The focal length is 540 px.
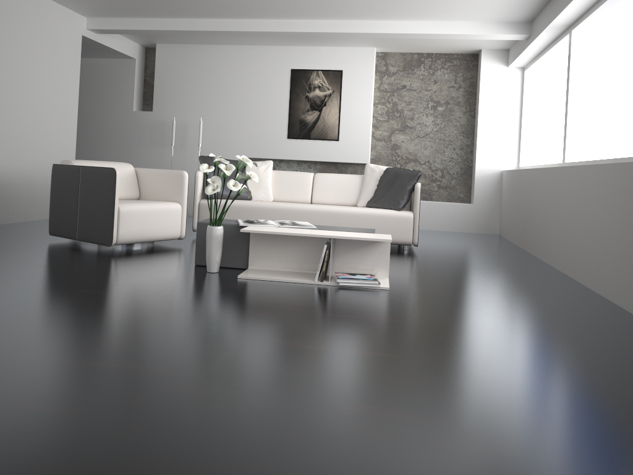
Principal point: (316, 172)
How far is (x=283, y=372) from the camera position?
1.91m

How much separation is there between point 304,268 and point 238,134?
448 cm

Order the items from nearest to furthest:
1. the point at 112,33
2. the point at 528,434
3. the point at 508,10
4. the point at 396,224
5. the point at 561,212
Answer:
1. the point at 528,434
2. the point at 561,212
3. the point at 396,224
4. the point at 508,10
5. the point at 112,33

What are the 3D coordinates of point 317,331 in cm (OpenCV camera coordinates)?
(0, 71, 242)

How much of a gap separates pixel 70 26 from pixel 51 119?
1184mm

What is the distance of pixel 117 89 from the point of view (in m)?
8.22

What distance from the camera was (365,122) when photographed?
7641mm

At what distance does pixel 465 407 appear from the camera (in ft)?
5.56

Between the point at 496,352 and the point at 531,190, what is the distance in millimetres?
3748

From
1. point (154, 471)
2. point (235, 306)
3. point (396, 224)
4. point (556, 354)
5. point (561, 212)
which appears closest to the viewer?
point (154, 471)

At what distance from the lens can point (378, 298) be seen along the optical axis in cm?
315

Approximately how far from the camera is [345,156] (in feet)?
25.2

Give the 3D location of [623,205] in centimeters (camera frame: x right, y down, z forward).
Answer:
(186, 20, 331)

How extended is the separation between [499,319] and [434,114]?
17.2 feet

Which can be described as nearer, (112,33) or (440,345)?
(440,345)

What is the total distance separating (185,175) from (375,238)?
6.84 feet

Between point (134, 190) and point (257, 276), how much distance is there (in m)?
2.04

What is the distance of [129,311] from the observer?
8.49 feet

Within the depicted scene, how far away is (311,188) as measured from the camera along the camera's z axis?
5903mm

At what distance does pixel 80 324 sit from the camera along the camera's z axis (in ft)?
7.69

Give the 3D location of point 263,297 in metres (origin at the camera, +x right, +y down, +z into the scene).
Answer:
(-0.29, 0.69, 3.02)

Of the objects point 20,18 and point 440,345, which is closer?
point 440,345

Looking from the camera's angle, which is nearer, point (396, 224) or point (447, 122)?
point (396, 224)
